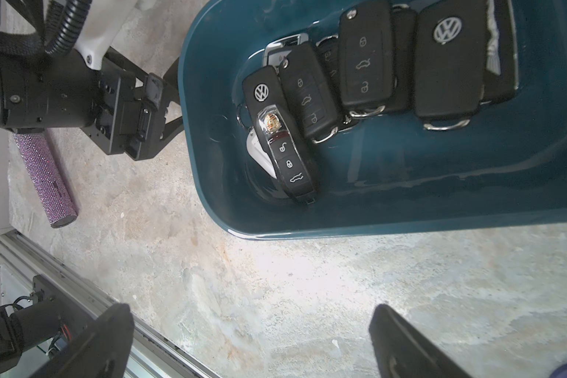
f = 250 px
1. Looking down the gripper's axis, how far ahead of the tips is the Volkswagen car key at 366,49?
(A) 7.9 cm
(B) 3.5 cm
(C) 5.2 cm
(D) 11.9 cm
D
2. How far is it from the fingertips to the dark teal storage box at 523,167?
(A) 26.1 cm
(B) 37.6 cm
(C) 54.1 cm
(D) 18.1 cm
D
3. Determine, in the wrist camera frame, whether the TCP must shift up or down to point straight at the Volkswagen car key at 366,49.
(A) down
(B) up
B
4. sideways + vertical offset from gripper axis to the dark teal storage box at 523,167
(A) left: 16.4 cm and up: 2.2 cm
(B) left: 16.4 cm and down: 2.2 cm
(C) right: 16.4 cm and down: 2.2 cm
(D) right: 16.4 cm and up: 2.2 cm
D
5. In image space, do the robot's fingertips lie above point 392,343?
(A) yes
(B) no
A
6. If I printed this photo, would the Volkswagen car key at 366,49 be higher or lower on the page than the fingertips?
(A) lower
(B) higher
B
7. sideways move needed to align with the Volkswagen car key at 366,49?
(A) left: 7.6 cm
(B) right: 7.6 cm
B
